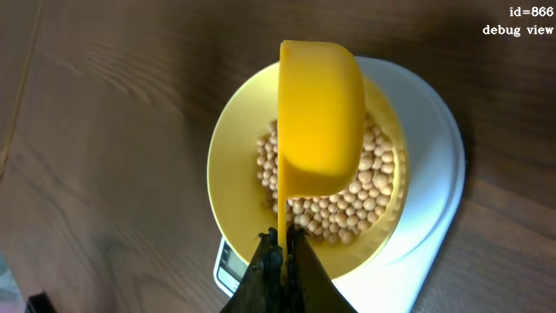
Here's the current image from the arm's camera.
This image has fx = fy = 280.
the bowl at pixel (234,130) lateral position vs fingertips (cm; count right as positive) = -3
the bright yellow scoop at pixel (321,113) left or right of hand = right
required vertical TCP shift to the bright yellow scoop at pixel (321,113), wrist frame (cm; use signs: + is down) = -4
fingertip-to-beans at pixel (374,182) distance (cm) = 9
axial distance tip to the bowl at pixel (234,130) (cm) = 11
